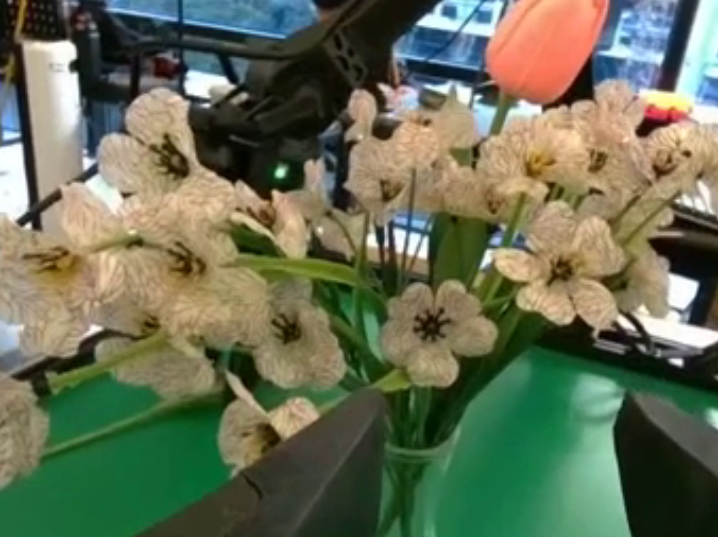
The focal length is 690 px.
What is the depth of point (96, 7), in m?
2.506
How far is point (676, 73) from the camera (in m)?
3.219
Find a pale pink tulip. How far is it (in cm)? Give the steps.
Pixel: (542, 43)
Edges: (513, 11), (584, 60)
Size in the image = sqrt((584 - 513)**2 + (60 - 11)**2) = 86 px
True size ~ 3.2 cm
Distance = focal length * true size / size in the image = 690 * 3.2 / 86 = 25.7 cm
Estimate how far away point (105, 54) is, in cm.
255.9
